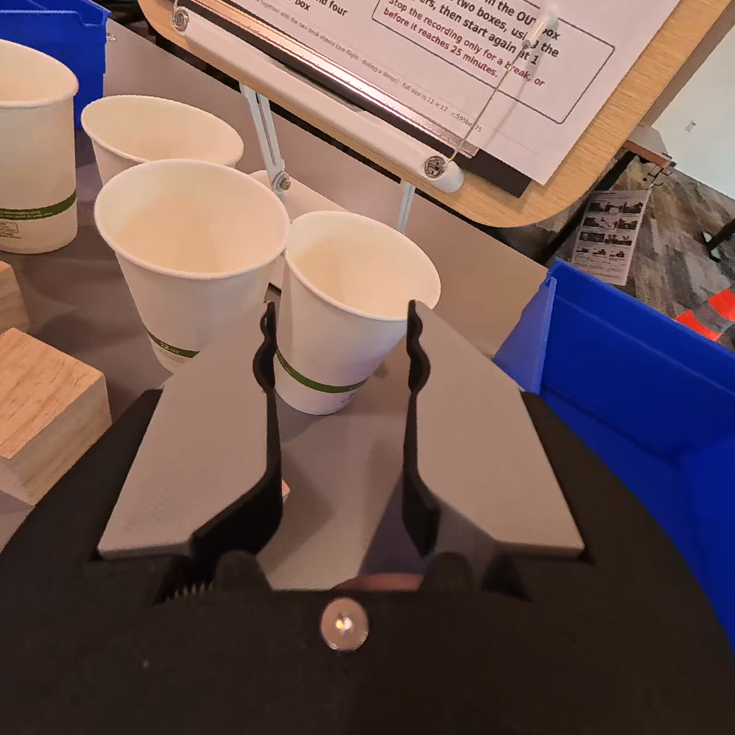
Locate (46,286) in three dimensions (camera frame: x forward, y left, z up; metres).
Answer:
(0.263, 0.220, 0.056)

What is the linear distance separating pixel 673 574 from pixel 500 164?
0.736 ft

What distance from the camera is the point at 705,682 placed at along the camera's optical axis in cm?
5.4

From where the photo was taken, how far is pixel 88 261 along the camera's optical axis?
11.31 inches

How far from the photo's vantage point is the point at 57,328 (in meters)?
0.247

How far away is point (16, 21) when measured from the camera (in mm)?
276

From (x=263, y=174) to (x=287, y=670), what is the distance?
47.8 centimetres

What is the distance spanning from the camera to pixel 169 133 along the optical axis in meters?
0.263

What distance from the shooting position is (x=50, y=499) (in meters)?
0.067

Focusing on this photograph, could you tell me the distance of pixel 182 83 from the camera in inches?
20.65

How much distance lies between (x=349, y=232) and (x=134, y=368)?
0.160 meters

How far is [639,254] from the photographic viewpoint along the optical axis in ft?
9.795

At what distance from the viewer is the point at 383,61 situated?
0.760 ft

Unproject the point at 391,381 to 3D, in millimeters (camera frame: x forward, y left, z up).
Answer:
(323, -17, -9)

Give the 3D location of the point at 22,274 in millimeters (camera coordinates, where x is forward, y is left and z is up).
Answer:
(261, 236, 65)
